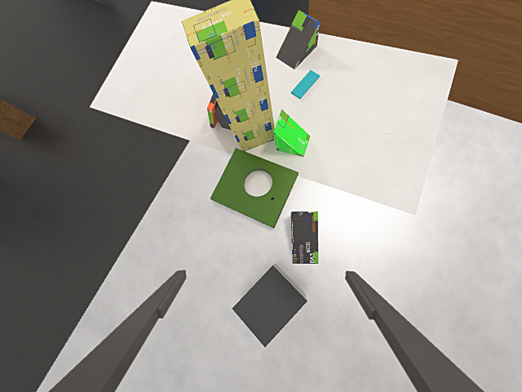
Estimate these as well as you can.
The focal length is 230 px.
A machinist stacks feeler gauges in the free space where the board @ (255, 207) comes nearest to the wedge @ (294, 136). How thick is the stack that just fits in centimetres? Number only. 2.8
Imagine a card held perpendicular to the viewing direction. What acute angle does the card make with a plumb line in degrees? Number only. 75
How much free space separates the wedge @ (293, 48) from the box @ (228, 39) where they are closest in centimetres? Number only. 12.6
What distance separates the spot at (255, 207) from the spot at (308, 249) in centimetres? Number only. 10.9
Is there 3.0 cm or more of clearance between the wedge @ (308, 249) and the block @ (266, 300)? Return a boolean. false
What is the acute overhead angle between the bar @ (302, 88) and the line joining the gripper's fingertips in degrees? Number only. 49
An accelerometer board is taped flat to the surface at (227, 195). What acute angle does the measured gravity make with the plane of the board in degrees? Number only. 90
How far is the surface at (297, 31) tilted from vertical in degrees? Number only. 55
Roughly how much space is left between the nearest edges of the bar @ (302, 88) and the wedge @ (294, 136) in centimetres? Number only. 6.9
